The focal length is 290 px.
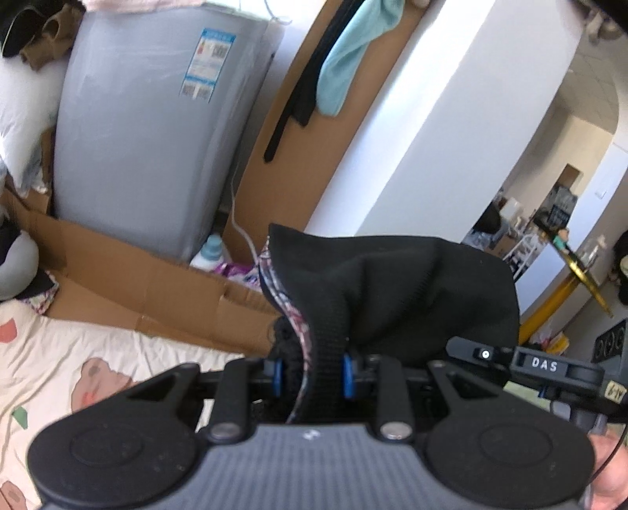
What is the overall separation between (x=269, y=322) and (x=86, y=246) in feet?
1.744

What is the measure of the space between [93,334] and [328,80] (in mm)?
862

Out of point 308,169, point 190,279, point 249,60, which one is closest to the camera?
point 249,60

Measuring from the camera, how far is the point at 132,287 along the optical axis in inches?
25.64

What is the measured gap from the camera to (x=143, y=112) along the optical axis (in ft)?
1.406

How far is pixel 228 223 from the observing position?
0.855m

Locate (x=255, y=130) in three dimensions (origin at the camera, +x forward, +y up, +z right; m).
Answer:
(0.718, 0.404, -0.161)

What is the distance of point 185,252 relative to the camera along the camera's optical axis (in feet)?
2.228

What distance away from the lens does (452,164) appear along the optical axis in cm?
47.4

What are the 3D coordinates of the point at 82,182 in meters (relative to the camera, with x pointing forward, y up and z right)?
(0.501, 0.226, -0.557)

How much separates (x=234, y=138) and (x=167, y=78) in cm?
27.3

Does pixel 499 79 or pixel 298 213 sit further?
pixel 298 213

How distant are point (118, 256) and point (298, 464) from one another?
2.410 feet

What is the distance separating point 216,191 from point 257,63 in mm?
367

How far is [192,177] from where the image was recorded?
550mm

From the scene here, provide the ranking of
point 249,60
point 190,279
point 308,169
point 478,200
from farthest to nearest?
point 308,169 → point 190,279 → point 478,200 → point 249,60

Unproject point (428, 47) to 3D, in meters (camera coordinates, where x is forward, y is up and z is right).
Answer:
(0.440, 0.494, 0.248)

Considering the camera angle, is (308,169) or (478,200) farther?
(308,169)

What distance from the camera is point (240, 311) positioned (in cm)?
65.1

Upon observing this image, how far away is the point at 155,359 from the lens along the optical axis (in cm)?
61.2

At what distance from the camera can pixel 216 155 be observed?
562 mm

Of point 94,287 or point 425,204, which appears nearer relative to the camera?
point 425,204

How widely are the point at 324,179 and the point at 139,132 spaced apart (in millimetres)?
516
